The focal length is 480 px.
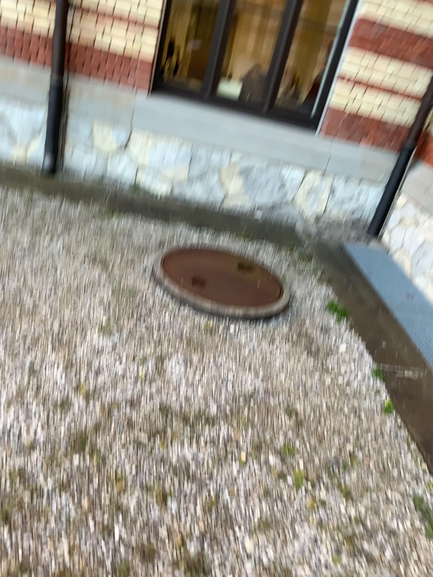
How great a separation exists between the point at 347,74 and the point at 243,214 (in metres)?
1.60

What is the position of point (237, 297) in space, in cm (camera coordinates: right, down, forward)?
(14, 10, 312)

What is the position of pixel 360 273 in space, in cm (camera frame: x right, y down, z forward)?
(127, -8, 415)

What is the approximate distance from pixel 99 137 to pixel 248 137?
139 cm

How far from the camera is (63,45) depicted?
13.3 ft

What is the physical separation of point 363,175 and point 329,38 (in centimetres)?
134

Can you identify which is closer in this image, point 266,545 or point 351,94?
point 266,545

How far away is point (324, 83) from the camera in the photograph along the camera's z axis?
4.52m

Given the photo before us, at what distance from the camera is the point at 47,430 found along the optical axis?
1913mm

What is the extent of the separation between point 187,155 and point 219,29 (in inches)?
46.0

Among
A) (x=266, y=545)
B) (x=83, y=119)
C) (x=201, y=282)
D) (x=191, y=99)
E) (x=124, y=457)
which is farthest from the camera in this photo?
(x=191, y=99)

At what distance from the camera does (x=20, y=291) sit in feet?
9.10

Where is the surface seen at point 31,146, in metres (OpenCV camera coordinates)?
(-1.70, -1.26, 4.41)

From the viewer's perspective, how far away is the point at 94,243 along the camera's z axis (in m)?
3.54

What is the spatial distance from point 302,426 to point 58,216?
8.58 ft

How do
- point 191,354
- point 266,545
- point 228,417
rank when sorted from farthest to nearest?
point 191,354
point 228,417
point 266,545

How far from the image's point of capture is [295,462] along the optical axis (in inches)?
80.9

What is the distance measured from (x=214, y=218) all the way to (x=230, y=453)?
2887mm

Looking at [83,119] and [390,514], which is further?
[83,119]

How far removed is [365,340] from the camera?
10.3 ft

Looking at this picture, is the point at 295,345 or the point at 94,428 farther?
the point at 295,345

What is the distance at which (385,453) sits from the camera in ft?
7.36

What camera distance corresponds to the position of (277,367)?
2.65 meters
